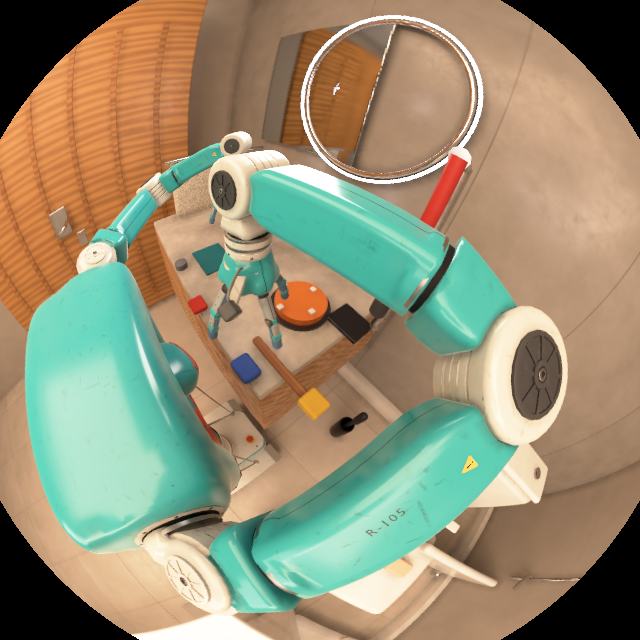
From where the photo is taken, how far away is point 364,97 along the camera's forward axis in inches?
20.22

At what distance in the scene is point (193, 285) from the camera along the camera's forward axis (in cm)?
64.3

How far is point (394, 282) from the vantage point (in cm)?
14.1

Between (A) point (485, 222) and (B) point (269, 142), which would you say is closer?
(A) point (485, 222)

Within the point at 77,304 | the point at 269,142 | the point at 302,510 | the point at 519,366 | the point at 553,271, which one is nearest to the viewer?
the point at 519,366

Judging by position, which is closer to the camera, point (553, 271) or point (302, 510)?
point (302, 510)

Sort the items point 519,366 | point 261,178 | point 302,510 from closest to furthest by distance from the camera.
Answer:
point 519,366 < point 302,510 < point 261,178

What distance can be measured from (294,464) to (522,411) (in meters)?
1.32

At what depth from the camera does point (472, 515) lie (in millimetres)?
926

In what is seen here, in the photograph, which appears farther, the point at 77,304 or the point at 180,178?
the point at 180,178

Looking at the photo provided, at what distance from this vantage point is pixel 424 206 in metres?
0.66

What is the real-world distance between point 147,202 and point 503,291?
708 millimetres

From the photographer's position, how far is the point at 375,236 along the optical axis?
129mm

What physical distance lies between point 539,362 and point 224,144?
0.65m

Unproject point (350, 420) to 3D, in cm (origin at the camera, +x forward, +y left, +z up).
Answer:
(114.7, -17.1, -56.4)

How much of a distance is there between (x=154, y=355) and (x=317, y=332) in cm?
46.7

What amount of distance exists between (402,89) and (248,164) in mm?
804

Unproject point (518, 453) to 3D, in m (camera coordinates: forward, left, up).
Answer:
(0.452, -0.702, -0.472)

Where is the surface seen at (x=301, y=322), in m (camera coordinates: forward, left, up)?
(0.614, 0.051, -0.007)

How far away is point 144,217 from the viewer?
0.40m

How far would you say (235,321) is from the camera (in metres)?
0.60

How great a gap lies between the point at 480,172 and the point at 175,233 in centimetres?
120.3

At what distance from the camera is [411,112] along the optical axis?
0.47m
